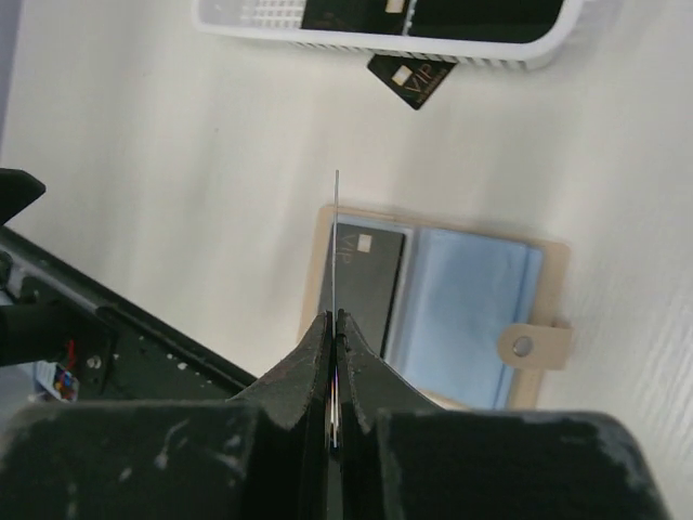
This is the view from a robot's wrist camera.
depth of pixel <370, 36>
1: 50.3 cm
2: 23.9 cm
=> 2
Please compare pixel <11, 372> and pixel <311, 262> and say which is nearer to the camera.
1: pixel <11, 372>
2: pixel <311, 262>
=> 2
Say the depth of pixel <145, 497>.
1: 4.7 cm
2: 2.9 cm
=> 2
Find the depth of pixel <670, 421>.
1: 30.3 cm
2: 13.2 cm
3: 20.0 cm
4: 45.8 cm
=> 3
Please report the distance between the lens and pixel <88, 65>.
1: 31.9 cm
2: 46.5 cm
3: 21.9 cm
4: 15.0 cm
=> 2
